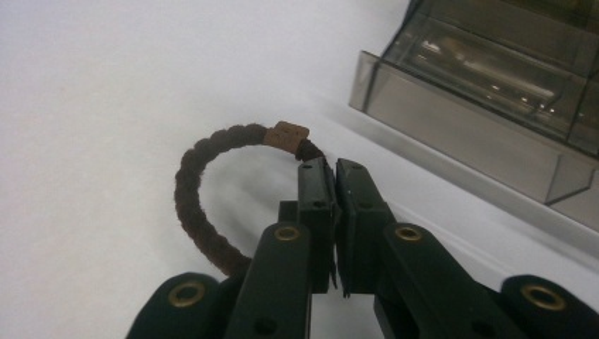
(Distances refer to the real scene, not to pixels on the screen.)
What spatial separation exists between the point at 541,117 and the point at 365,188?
13.9 cm

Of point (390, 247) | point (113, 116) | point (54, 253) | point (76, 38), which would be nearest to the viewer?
point (390, 247)

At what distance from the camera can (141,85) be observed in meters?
0.172

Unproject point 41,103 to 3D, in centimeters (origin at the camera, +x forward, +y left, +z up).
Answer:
(16.5, 13.9, 3.5)

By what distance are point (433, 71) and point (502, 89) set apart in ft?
0.126

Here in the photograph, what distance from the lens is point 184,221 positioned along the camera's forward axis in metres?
0.085

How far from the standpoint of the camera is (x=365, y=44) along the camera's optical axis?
188 mm

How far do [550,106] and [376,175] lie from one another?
4.14 inches

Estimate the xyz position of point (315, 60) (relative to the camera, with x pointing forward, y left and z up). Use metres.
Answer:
(0.182, -0.010, 0.065)

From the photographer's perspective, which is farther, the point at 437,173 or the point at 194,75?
the point at 194,75

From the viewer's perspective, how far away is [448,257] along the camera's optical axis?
0.062 meters

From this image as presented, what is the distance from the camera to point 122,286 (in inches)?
4.88

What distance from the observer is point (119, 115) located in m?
0.162

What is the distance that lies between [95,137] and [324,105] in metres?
0.120

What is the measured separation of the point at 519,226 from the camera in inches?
5.39

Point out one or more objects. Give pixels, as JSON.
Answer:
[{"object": "brown rope ring", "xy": [205, 205]}]

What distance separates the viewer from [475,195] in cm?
14.4

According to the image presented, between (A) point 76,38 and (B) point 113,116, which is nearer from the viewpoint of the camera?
(B) point 113,116
